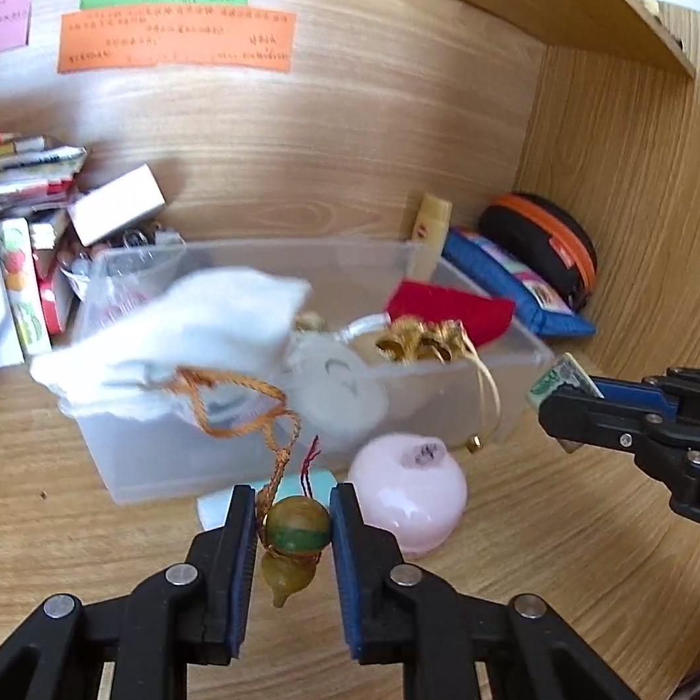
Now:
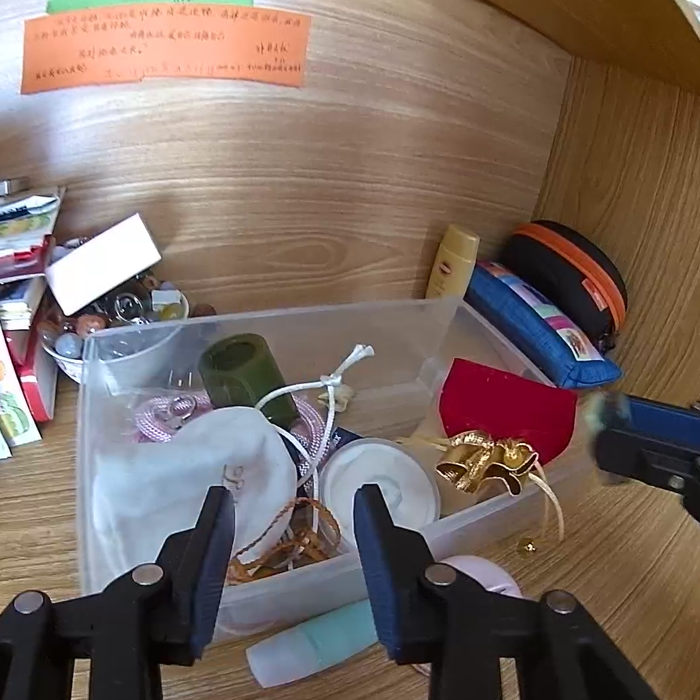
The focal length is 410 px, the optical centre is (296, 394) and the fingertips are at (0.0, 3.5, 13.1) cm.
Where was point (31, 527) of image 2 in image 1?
[32, 410]
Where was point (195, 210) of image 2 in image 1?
[197, 173]
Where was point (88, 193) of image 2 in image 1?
[108, 155]
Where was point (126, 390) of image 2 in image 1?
[128, 307]
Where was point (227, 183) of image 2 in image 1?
[225, 151]
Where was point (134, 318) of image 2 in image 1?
[139, 247]
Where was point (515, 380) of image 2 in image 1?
[456, 293]
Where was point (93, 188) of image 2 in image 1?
[113, 151]
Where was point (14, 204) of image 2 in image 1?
[49, 153]
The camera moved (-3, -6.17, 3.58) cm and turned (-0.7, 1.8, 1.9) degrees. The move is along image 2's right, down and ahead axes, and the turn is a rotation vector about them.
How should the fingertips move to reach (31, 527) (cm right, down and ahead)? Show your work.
Same point in image 1: (32, 410)
Lens distortion: too large to triangulate
Estimated depth ≈ 18.8 cm
Right of the camera ≈ -15.0 cm
Down from the camera ≈ 7.5 cm
From the fingertips = (right, down, depth) - fingertips = (-15.0, 7.5, 18.8) - (0.0, 3.5, 13.1) = (-15.0, 4.0, 5.7) cm
If I closed now, would that point be between the fingertips? no
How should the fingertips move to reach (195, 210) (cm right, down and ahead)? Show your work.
Same point in image 1: (197, 173)
Lens distortion: too large to triangulate
Estimated depth ≈ 28.9 cm
Right of the camera ≈ -7.8 cm
Down from the camera ≈ -14.3 cm
From the fingertips = (right, down, depth) - fingertips = (-7.8, -14.3, 28.9) - (0.0, 3.5, 13.1) = (-7.8, -17.8, 15.8) cm
If I closed now, would that point be between the fingertips? no
